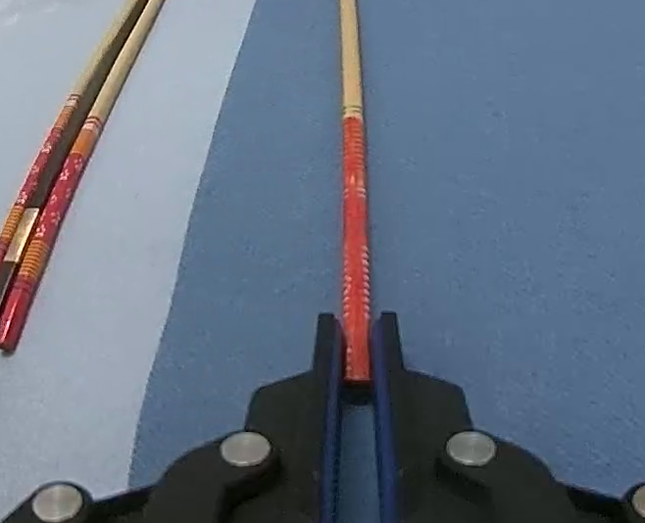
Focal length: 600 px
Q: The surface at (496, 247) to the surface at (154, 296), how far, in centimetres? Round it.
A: 9 centimetres.
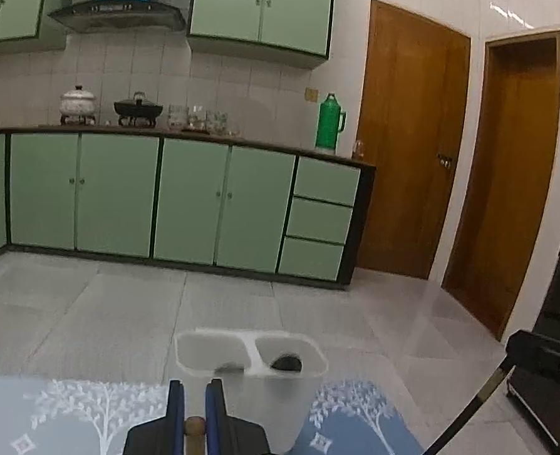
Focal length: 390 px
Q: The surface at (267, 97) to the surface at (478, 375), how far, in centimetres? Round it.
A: 209 centimetres.
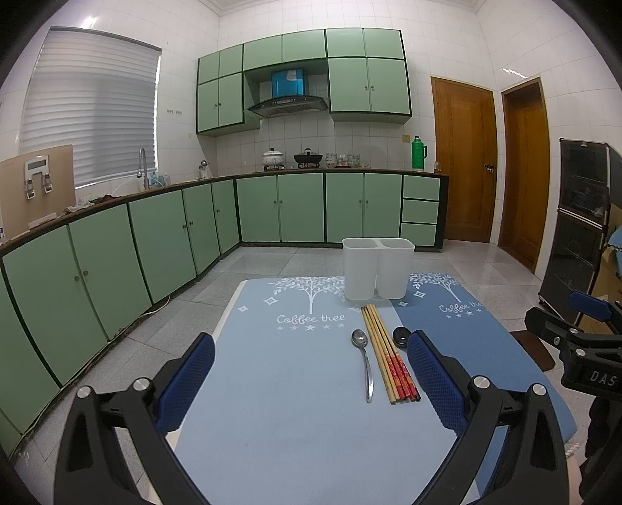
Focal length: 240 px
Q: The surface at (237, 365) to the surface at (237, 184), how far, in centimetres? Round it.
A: 230 centimetres.
